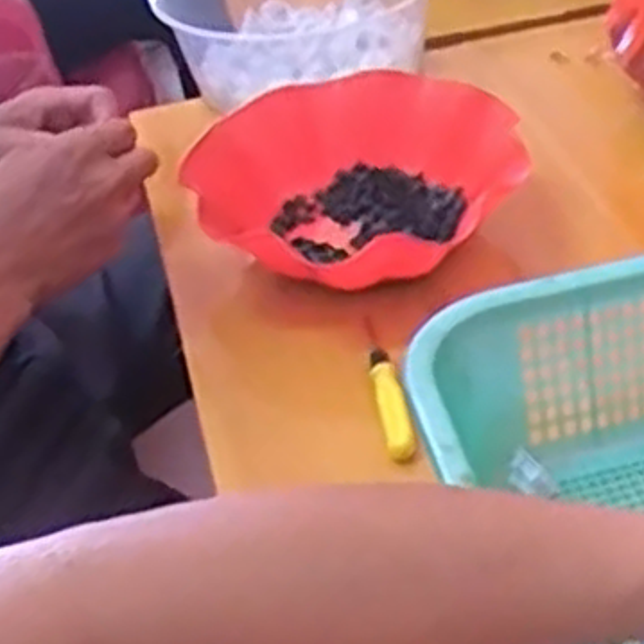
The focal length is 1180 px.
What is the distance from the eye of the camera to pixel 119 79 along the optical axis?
174.0 cm

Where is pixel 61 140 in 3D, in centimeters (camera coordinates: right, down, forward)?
(-15.3, -10.8, 71.1)

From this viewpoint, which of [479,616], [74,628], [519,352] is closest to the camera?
[74,628]

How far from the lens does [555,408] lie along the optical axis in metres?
0.619

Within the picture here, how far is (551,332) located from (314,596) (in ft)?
0.902

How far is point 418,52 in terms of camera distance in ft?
3.398

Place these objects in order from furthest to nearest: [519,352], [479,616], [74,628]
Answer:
[519,352], [479,616], [74,628]

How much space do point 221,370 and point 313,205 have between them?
14.2 centimetres

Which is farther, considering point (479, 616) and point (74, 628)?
point (479, 616)

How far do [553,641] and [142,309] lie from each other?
2.212 ft

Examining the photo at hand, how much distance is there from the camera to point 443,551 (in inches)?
14.68

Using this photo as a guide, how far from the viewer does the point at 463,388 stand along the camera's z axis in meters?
0.583

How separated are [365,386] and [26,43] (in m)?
0.826

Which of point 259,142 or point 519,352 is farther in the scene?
point 259,142

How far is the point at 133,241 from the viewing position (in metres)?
1.034

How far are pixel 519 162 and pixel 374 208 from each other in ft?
0.402

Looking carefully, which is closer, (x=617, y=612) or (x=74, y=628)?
(x=74, y=628)

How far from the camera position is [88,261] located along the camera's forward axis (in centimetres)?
73.3

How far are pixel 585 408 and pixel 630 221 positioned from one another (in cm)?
27.9

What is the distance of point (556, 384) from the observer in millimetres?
612

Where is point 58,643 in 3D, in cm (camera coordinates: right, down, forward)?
(-7.1, 8.7, 32.9)

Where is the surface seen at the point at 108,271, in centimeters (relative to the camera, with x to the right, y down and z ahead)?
(-18.0, -4.3, 102.3)

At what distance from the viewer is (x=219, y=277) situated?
88.8 cm
